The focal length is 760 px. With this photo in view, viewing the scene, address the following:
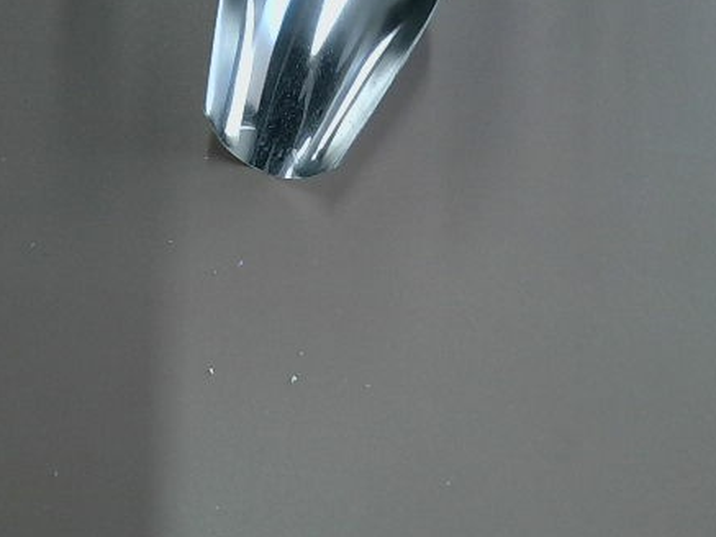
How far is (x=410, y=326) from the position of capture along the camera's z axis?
37.8 centimetres

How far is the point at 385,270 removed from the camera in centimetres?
37.7

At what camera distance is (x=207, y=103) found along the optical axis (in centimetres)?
34.8

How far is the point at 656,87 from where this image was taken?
0.390 m

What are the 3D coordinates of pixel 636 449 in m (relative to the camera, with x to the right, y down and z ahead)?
(0.140, 0.091, 0.390)

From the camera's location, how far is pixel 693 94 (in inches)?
15.42

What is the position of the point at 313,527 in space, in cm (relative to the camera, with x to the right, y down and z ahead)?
(-2.2, 12.9, 37.4)

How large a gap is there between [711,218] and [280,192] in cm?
21.7

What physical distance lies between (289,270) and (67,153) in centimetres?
12.2

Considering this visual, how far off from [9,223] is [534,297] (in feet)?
0.857

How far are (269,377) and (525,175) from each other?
0.162 meters

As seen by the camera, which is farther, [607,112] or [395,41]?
[607,112]

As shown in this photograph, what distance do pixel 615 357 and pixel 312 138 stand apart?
18.7cm

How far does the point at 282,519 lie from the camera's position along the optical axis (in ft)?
1.221

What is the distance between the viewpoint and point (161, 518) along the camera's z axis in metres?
0.366

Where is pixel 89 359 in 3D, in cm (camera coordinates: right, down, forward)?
(-13.1, 4.4, 36.2)

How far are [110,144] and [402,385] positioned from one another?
0.186 meters

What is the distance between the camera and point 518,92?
1.256ft

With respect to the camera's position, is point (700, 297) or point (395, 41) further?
point (700, 297)

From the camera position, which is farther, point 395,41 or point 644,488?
point 644,488

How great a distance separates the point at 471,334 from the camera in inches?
15.01
